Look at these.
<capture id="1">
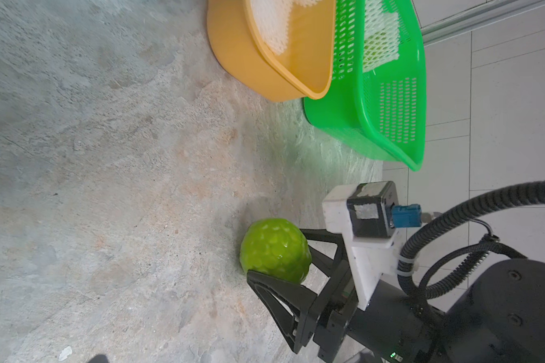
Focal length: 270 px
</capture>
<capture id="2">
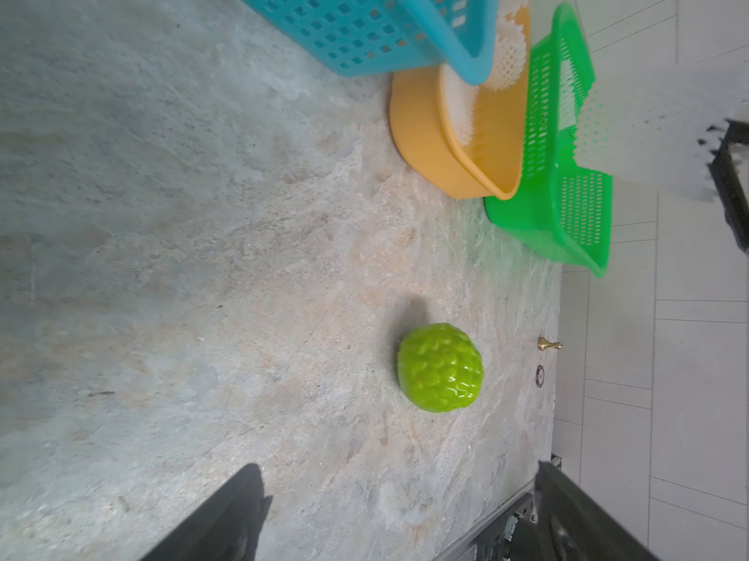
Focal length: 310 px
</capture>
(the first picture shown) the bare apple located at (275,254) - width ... 7 cm
